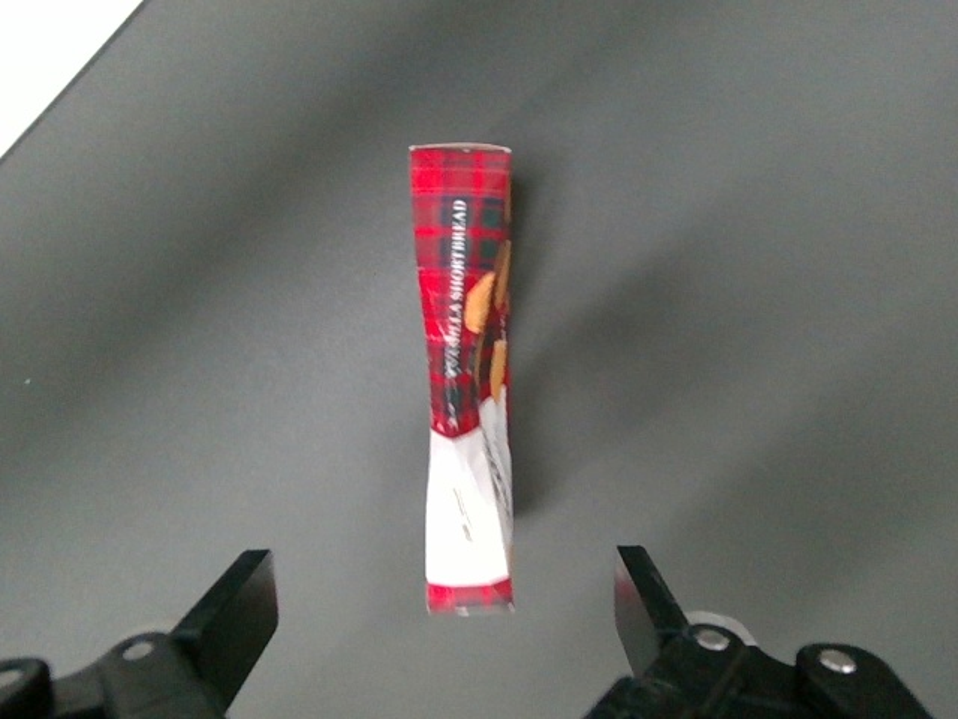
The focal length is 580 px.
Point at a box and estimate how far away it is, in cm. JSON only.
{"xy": [466, 375], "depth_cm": 24.6}
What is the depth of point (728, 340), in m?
0.35
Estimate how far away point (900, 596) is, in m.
0.38
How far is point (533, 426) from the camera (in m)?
0.36
